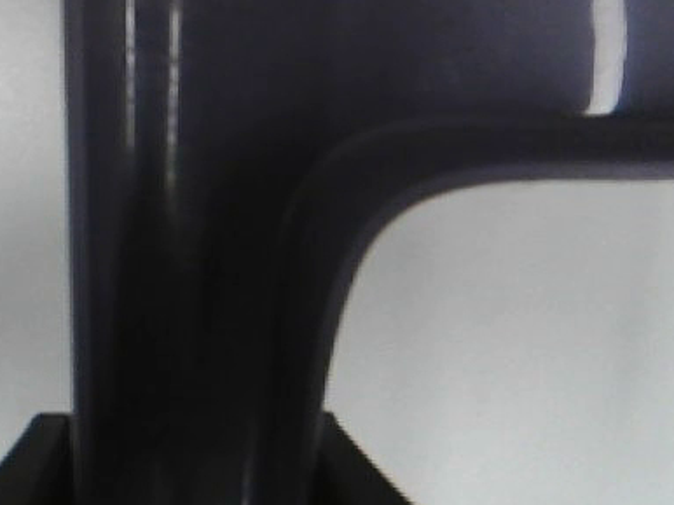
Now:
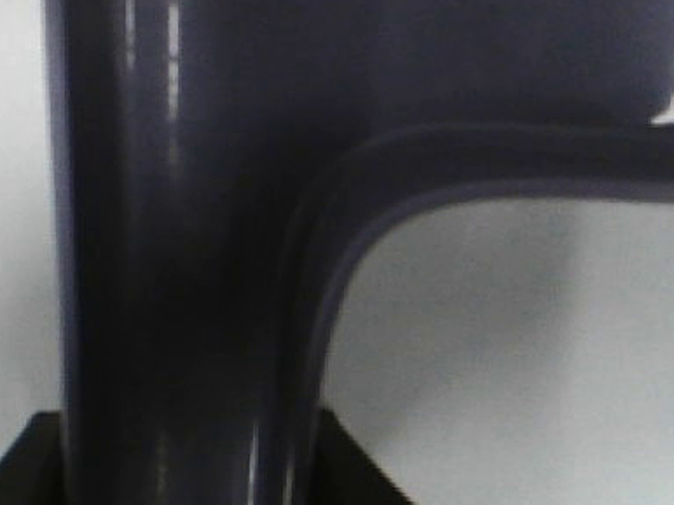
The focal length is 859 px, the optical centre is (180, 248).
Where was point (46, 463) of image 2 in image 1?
on the gripper
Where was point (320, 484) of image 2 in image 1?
on the gripper
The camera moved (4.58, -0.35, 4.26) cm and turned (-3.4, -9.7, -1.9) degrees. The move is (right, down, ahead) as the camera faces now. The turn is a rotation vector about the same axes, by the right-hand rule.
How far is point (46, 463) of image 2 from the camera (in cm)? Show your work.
In image 1: it moves with the camera, so can't triangulate
Depth: about 10.0 cm
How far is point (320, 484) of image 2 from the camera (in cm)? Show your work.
In image 1: it moves with the camera, so can't triangulate
Depth: about 10.0 cm
